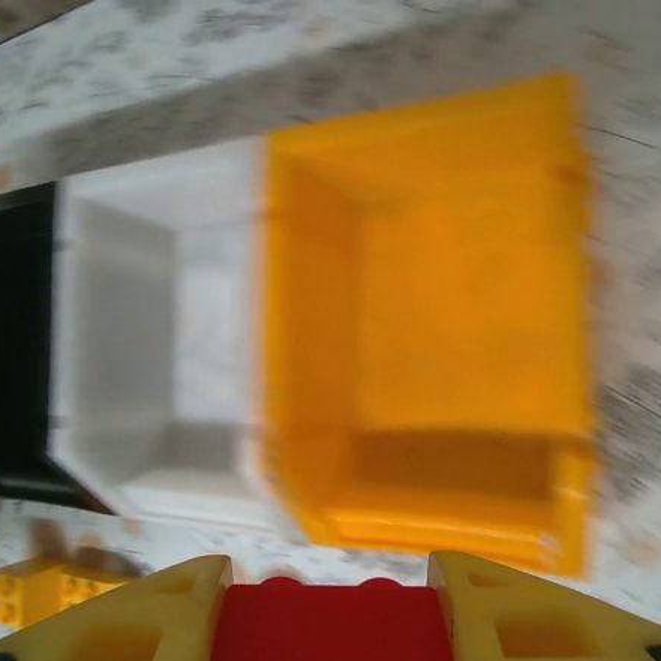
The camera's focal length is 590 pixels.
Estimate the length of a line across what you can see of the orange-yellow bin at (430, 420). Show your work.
Actual span ≈ 11.9 cm
Edge pixels: (266, 324), (589, 324)
Span in the image = 589 - 266 = 323 px
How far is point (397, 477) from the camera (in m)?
0.287
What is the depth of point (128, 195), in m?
0.290
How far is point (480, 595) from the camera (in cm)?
7.5
